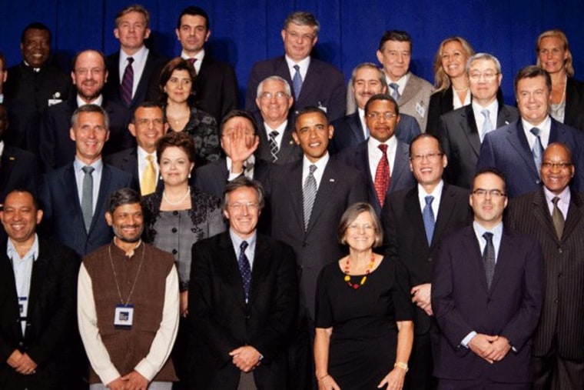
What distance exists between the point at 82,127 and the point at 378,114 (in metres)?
1.74

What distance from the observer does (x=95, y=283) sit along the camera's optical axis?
519 cm

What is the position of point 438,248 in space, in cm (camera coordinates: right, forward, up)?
(78, 542, -28)

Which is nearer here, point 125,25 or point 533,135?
point 533,135

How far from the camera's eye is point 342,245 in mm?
5676

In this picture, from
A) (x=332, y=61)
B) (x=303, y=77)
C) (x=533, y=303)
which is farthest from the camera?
(x=332, y=61)

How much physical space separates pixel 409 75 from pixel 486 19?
1.66 metres

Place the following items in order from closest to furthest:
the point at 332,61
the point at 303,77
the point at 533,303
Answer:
the point at 533,303, the point at 303,77, the point at 332,61

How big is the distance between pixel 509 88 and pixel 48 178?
13.5 ft

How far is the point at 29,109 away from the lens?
6.78 metres

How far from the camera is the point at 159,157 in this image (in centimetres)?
564

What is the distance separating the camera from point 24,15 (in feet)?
28.1

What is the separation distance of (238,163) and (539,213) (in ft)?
5.61

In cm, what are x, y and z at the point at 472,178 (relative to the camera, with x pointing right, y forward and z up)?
(109, 616, 10)

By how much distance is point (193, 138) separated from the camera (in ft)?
20.8

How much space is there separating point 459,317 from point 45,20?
4938mm

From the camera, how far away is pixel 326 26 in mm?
8438

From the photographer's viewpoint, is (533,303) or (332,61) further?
(332,61)

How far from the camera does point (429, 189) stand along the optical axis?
563 cm

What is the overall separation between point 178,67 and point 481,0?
3.08 metres

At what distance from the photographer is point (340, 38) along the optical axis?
8.44 metres

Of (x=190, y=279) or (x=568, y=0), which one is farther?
(x=568, y=0)

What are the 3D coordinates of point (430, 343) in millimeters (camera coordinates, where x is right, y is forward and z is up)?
(736, 5418, -787)
